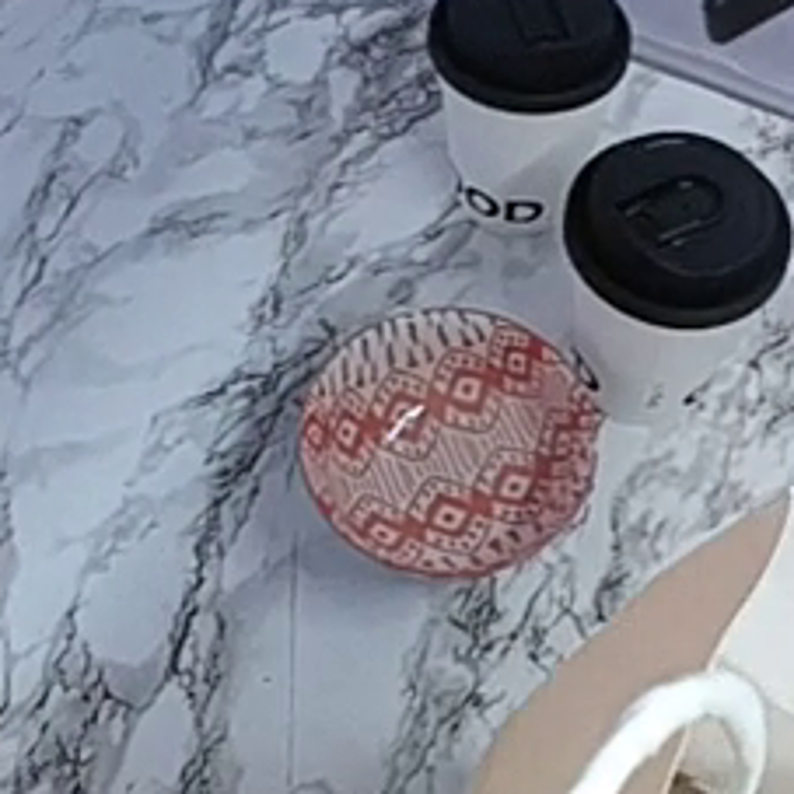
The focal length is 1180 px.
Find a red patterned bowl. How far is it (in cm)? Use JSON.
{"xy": [445, 442], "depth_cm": 50.6}
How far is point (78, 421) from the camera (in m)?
0.518
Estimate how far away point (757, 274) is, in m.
0.429
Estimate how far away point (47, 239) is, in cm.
57.5
